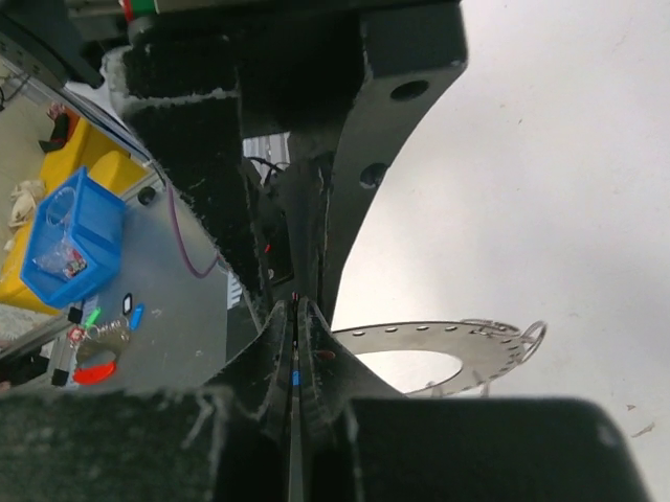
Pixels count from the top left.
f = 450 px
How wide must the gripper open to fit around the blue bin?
around 9.6 in
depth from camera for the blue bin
around 32.8 in
